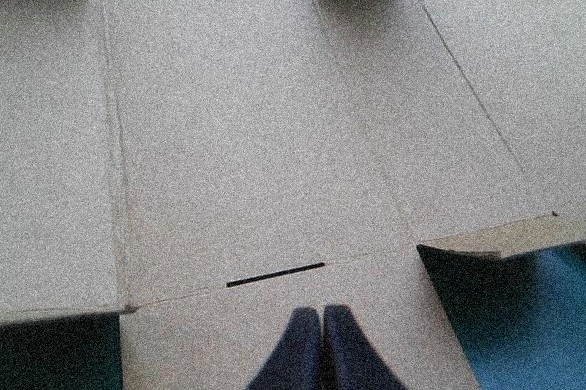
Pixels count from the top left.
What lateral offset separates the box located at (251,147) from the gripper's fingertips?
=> Left: 48 millimetres
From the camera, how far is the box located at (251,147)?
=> 367 millimetres
